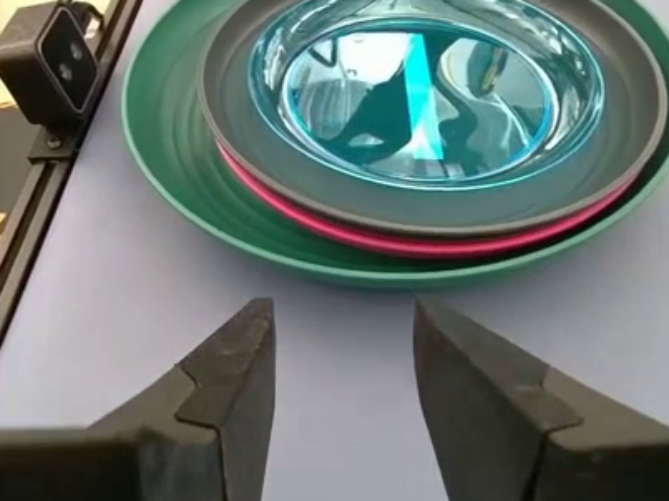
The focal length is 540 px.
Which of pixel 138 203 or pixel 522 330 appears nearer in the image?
pixel 522 330

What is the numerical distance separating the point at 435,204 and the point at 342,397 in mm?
80

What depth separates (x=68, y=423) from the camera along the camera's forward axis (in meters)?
0.196

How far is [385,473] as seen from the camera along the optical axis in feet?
0.598

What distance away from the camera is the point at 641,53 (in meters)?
0.246

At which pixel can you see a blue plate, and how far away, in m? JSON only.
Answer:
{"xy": [432, 80], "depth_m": 0.264}

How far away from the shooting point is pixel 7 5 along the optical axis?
1.802 meters

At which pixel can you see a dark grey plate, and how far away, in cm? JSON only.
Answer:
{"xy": [629, 121], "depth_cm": 23.0}

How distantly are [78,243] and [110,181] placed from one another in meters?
0.039

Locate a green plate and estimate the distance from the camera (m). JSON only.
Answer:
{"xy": [181, 155], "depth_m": 0.245}

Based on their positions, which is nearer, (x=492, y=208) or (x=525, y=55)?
(x=492, y=208)

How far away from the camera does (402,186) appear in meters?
0.217

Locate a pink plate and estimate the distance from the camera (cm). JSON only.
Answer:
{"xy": [410, 246], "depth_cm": 19.4}

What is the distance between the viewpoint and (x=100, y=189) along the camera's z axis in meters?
0.264

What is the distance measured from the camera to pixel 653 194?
0.245 meters

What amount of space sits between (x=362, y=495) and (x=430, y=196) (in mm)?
111

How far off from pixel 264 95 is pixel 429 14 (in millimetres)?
106

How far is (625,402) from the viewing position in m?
0.193

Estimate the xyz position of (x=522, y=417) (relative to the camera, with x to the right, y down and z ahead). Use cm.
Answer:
(2.3, 2.0, 6.8)

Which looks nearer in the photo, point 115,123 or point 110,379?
point 110,379

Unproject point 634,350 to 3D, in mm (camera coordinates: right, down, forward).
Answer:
(109, 36, 204)
